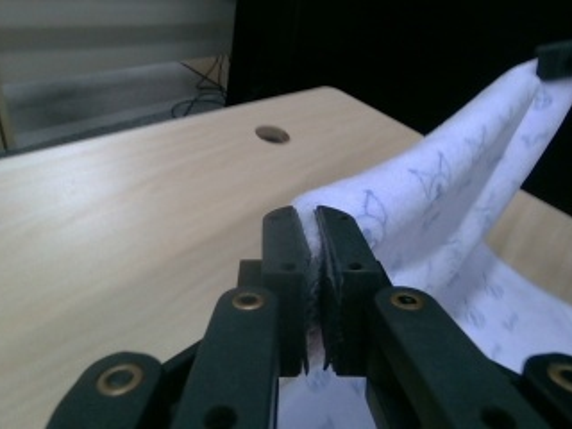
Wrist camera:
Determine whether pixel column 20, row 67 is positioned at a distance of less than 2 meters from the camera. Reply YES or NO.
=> YES
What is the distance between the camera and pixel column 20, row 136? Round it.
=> 1.37 meters
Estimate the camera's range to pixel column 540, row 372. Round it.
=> 0.06 meters
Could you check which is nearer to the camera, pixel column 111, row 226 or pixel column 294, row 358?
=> pixel column 294, row 358
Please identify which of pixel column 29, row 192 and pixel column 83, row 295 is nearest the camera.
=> pixel column 83, row 295
